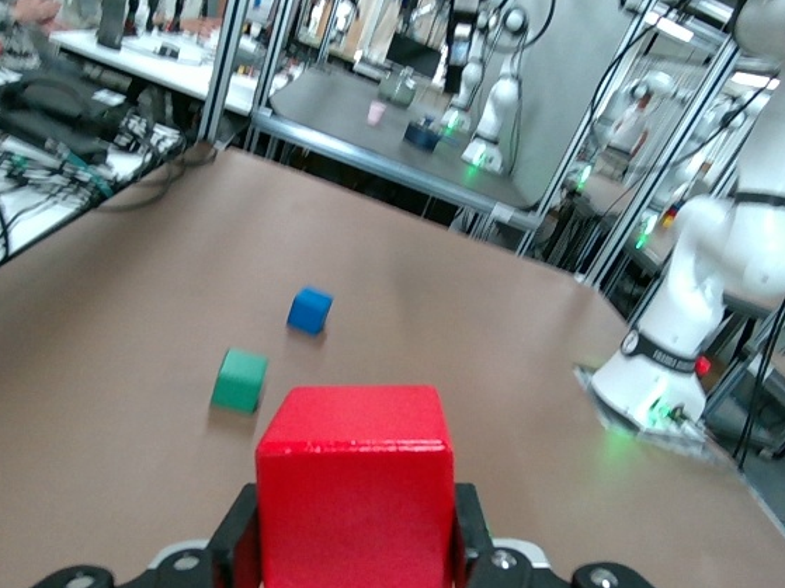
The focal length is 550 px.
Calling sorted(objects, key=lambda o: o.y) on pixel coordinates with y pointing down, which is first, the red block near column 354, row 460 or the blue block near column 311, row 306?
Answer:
the blue block
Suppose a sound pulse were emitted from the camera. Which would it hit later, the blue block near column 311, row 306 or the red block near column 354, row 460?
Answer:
the blue block
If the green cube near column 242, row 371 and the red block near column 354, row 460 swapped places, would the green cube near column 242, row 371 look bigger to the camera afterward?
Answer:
yes
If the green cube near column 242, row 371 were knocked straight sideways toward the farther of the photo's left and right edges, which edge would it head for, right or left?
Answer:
right
